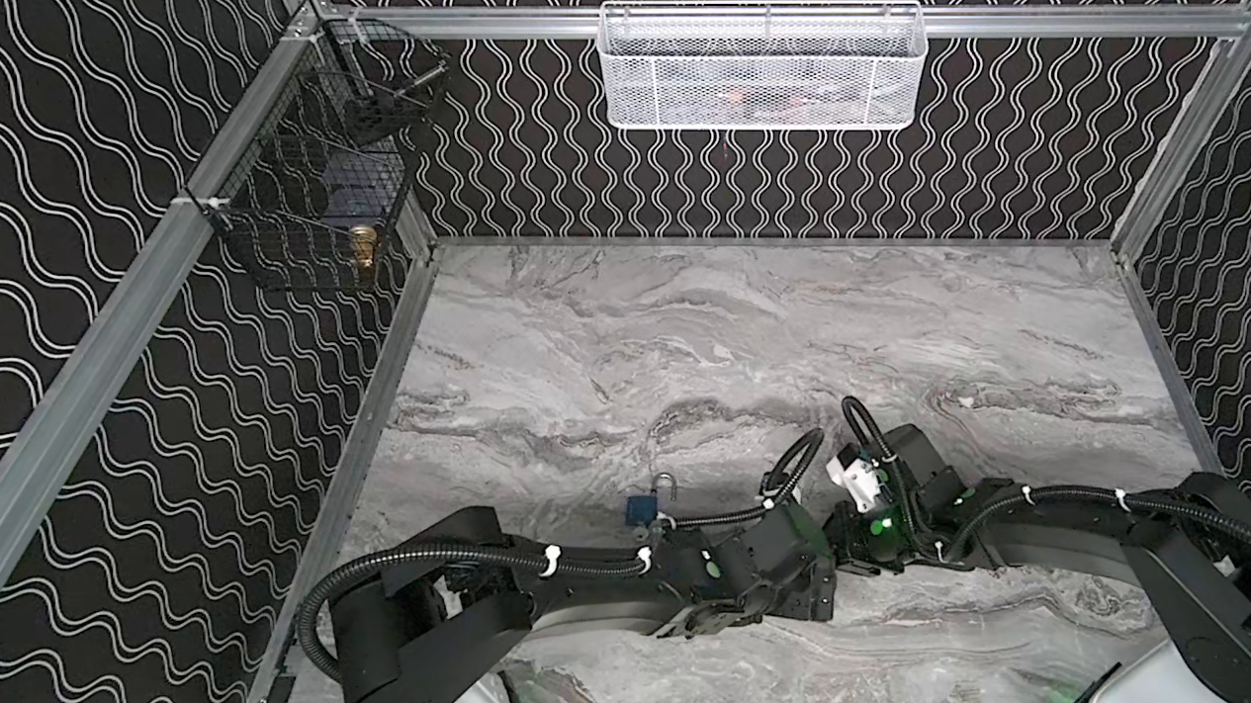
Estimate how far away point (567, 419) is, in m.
1.014
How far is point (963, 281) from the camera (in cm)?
117.2
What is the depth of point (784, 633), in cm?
84.1
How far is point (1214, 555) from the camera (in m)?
0.522
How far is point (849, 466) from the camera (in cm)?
86.2
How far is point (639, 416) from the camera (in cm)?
101.6
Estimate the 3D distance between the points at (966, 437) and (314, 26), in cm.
98.7
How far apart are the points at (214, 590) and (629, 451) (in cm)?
47.0
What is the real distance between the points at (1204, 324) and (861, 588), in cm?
64.1
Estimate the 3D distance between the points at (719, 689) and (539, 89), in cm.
81.7
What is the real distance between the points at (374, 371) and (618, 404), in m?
0.393
